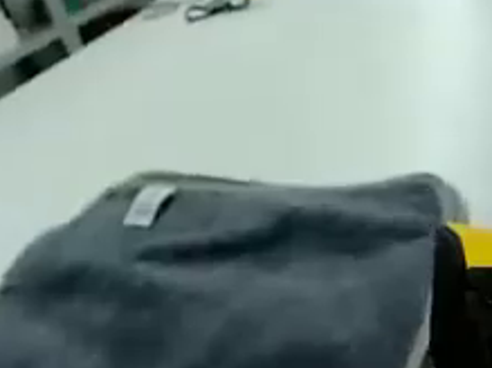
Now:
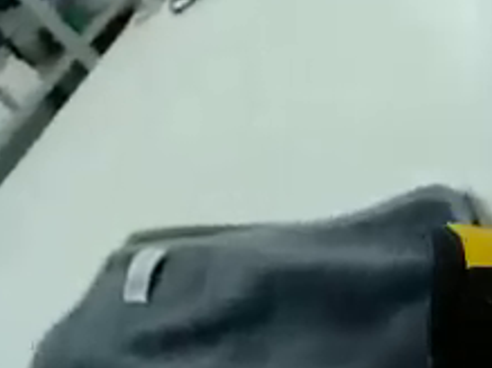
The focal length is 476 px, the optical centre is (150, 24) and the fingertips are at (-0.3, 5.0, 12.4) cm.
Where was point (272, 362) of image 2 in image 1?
[288, 274]
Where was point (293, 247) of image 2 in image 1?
[305, 199]
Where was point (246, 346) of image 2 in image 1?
[264, 260]
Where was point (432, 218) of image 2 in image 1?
[423, 193]
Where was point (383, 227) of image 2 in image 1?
[380, 195]
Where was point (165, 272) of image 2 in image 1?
[172, 206]
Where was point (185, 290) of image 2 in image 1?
[196, 220]
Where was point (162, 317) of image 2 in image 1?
[174, 236]
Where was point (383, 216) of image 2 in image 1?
[380, 189]
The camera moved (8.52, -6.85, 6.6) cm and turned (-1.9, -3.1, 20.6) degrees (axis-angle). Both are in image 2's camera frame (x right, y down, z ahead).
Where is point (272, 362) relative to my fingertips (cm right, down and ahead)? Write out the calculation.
In image 1: (288, 274)
Lens distortion: too large to triangulate
Estimated depth ≈ 19.5 cm
Right of the camera ≈ 6.4 cm
Down from the camera ≈ 17.5 cm
From the fingertips = (right, down, depth) − fingertips = (6.4, 17.5, 19.5) − (-0.3, 5.0, 12.4) = (6.7, 12.5, 7.1) cm
Would closing now pinch that exact spot? no
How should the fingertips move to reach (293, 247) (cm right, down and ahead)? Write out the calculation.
In image 1: (305, 199)
Lens distortion: too large to triangulate
Estimated depth ≈ 25.8 cm
Right of the camera ≈ 8.7 cm
Down from the camera ≈ 13.6 cm
From the fingertips = (right, down, depth) − fingertips = (8.7, 13.6, 25.8) − (-0.3, 5.0, 12.4) = (9.0, 8.6, 13.4) cm
Would closing now pinch that exact spot? no
